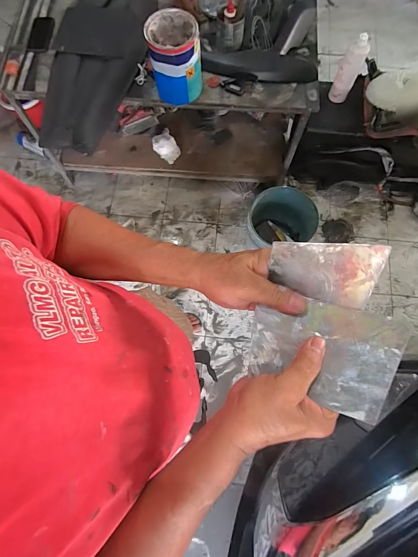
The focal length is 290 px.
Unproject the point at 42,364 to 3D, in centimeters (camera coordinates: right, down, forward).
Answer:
(-11.8, 6.1, 20.9)

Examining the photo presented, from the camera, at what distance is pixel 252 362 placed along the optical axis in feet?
0.971

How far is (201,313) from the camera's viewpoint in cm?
148.5

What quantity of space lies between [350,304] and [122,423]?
25.1cm

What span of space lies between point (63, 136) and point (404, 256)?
173.1cm

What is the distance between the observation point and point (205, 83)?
1.100 m

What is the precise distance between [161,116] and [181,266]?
1.608 m

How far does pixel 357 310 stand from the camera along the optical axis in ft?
0.954

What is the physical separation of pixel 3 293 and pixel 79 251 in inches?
6.44

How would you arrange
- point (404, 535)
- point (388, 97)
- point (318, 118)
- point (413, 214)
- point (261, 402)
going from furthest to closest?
point (413, 214)
point (318, 118)
point (388, 97)
point (404, 535)
point (261, 402)

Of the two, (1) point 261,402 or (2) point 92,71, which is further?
(2) point 92,71

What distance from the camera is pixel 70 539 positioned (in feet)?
0.663

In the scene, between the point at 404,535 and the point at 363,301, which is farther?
the point at 404,535

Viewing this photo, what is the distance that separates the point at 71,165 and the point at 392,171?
1.688m

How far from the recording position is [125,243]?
14.23 inches

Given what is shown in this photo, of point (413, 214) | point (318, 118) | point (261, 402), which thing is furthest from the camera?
point (413, 214)

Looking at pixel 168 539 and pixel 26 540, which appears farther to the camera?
pixel 168 539

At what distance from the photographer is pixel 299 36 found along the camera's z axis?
1184mm

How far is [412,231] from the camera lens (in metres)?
1.697

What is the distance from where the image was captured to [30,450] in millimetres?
193

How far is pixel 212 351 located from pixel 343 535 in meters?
1.016

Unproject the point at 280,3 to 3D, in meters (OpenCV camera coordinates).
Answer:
(0.288, -1.117, 1.195)

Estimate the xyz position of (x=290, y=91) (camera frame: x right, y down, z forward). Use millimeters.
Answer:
(306, -700, 1105)
